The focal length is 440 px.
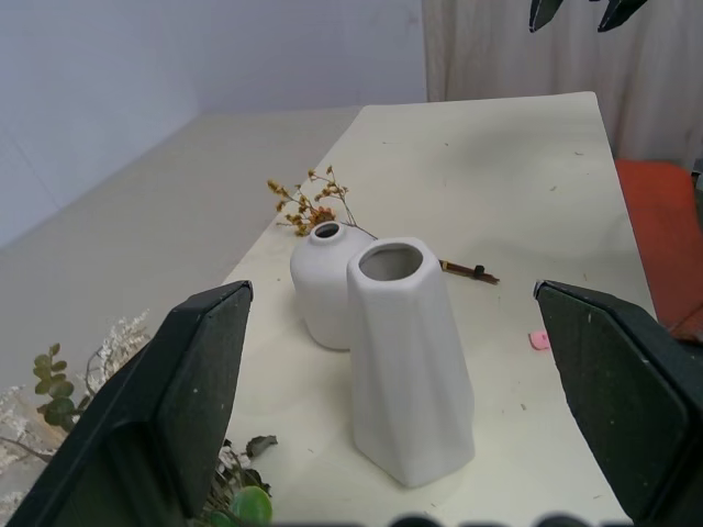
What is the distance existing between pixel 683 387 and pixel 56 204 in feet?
2.63

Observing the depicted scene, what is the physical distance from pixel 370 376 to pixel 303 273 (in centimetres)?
11.5

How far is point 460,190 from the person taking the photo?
0.52 m

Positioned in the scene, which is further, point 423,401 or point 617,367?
point 423,401

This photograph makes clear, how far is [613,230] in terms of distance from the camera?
1.361ft

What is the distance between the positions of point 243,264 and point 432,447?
309 millimetres

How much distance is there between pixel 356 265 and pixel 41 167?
660 millimetres

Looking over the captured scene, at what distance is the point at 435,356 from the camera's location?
0.688ft

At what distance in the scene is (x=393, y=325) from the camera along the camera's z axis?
7.77 inches

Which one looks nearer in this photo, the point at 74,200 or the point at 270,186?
the point at 270,186

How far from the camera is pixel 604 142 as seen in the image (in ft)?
1.84

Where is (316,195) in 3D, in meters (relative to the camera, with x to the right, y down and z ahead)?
(-0.044, -0.089, 0.557)

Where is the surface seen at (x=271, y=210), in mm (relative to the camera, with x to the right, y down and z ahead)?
(-102, -71, 559)

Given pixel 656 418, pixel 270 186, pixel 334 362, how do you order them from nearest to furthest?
pixel 656 418 → pixel 334 362 → pixel 270 186

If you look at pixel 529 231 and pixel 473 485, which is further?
pixel 529 231

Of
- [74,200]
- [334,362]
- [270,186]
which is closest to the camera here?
[334,362]

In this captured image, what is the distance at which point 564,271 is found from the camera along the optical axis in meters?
0.38

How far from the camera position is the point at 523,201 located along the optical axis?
18.86 inches

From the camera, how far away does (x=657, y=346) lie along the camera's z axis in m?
0.07

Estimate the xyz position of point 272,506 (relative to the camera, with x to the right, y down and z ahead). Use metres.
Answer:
(-0.048, 0.148, 0.263)

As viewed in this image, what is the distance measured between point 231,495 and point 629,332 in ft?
0.75

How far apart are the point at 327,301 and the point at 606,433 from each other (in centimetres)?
24.4

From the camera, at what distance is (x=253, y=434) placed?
0.30 meters
